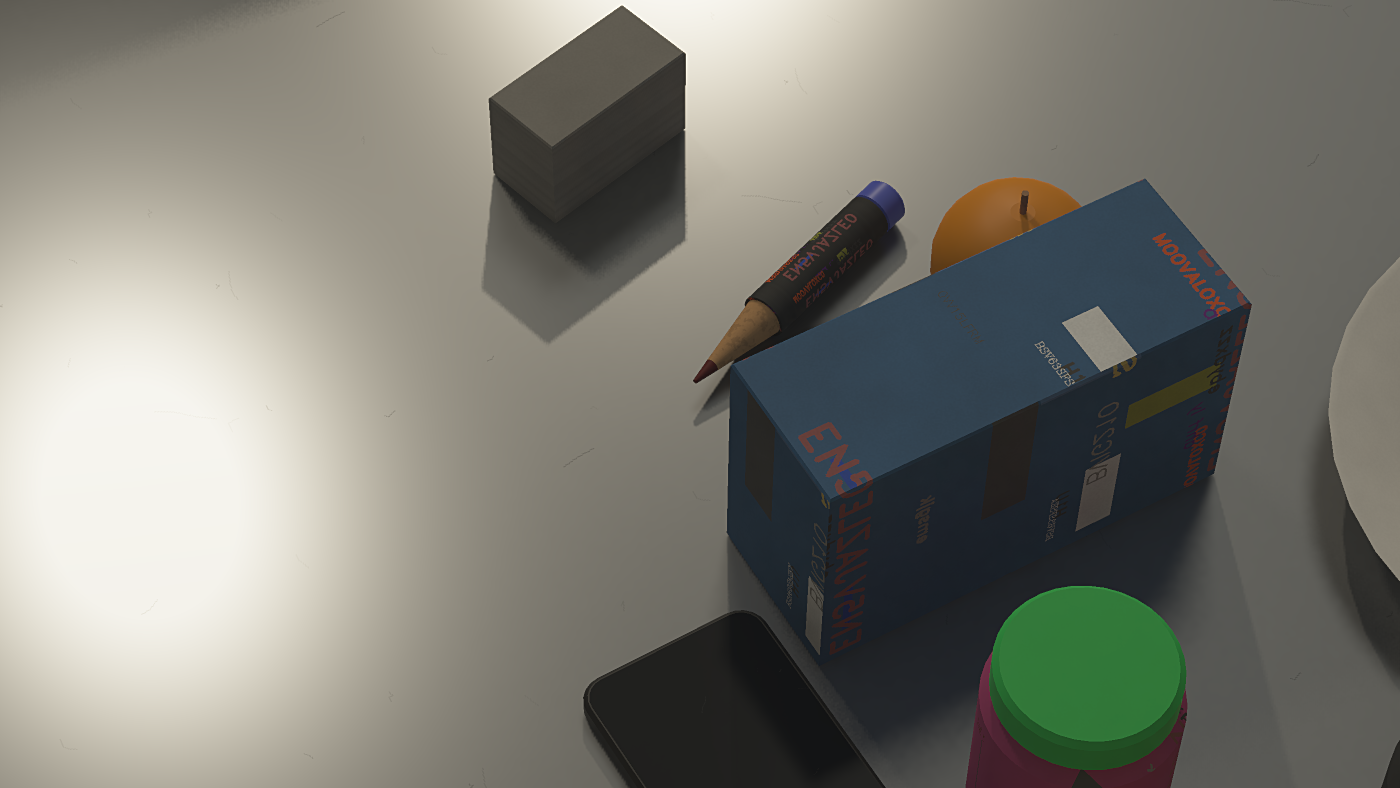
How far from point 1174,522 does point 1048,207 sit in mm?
117

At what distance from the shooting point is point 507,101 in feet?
3.934

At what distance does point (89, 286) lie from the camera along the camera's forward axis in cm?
120.1

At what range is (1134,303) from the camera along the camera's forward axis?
107.7 centimetres

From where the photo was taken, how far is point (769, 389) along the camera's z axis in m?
1.056

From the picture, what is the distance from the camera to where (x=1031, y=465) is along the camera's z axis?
1081mm

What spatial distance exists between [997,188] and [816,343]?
12.9 centimetres

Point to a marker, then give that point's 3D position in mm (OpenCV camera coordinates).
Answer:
[809, 272], at (39, -43, 1186)

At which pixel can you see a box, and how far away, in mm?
[981, 418], 1049 mm

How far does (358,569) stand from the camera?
3.705ft

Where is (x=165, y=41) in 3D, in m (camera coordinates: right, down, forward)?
(-0.204, -0.134, 1.273)

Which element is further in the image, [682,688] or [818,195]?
[818,195]

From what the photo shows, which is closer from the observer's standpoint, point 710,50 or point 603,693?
point 603,693

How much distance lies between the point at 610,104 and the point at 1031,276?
0.192m

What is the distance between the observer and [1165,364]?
107.8 cm

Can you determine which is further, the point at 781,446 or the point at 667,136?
the point at 667,136

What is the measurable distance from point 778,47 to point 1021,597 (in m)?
0.262

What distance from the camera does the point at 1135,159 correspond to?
4.069 ft

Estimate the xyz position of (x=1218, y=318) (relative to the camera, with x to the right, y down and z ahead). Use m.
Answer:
(0.167, -0.024, 1.074)
